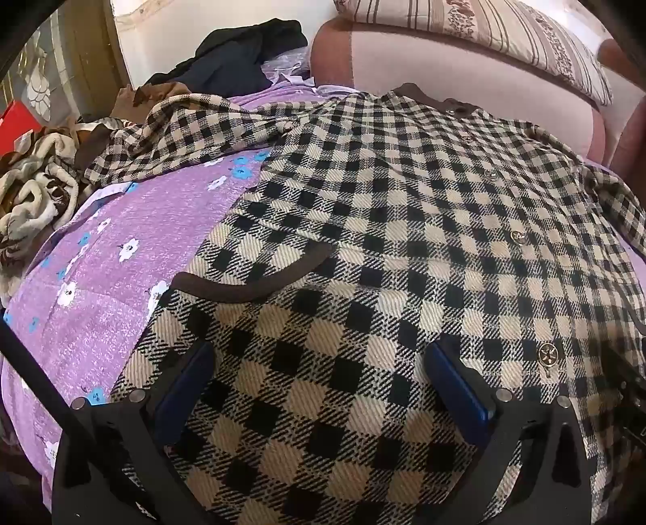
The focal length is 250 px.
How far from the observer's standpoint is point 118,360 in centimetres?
10.7

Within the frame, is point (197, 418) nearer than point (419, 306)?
Yes

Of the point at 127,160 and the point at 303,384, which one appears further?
the point at 127,160

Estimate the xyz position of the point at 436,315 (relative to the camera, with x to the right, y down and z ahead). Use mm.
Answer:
(58, 23, 115)

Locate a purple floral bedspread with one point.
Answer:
[105, 291]

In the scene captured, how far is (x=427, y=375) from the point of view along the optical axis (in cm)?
9.6

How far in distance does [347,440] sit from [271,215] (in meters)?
0.14

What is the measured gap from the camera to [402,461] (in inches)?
2.92

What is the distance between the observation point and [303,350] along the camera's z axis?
0.10 meters

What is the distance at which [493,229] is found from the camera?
0.491 ft

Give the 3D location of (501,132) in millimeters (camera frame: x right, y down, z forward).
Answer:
(275, -210, 260)

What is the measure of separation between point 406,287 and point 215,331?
98mm

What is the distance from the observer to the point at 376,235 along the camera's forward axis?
153 millimetres

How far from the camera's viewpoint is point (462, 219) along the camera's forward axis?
16.1 centimetres

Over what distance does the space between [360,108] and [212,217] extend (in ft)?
0.85

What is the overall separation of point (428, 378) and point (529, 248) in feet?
0.41

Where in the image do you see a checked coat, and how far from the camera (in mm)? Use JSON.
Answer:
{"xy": [384, 225], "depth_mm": 159}

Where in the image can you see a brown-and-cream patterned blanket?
(36, 194)

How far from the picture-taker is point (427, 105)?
304 millimetres

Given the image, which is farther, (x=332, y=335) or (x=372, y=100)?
(x=372, y=100)
